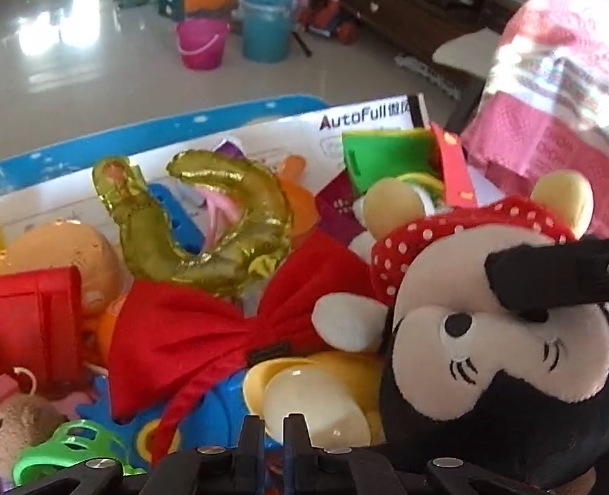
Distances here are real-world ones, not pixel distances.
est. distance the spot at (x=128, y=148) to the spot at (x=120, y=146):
0.011 m
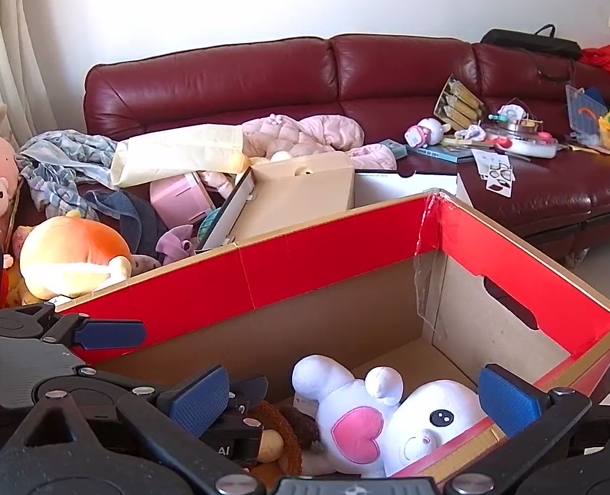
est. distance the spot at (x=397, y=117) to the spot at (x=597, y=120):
1.137 m
